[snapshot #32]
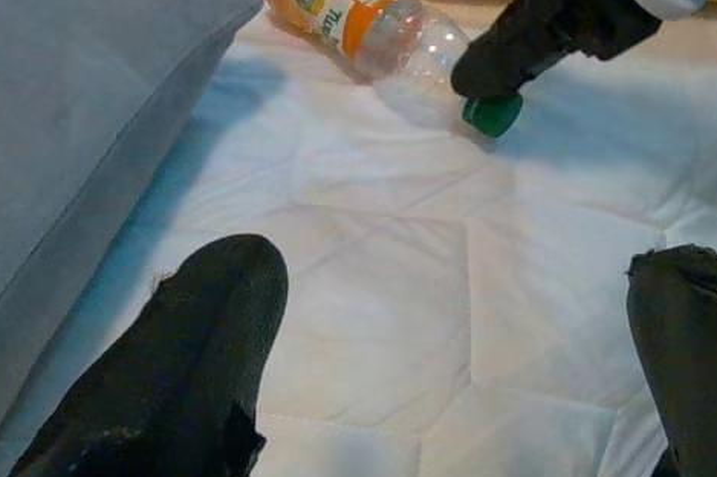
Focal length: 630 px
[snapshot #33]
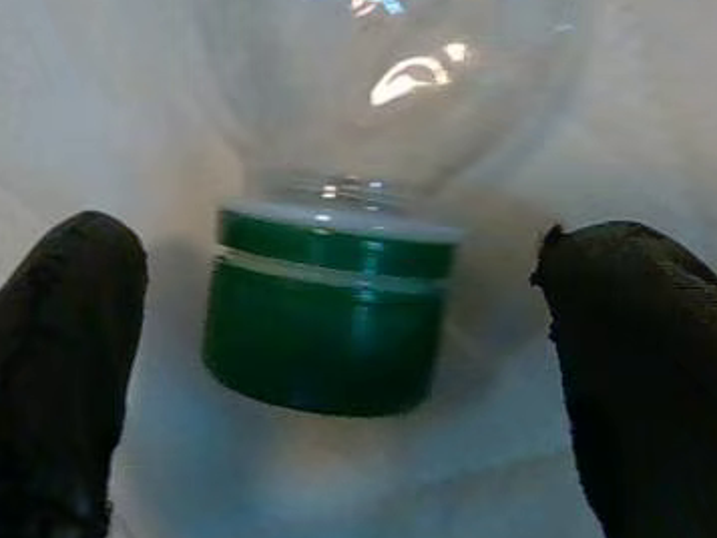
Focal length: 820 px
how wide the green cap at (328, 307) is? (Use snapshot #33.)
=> approximately 28 mm
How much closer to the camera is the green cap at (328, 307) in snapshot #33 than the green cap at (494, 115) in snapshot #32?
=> 228 mm
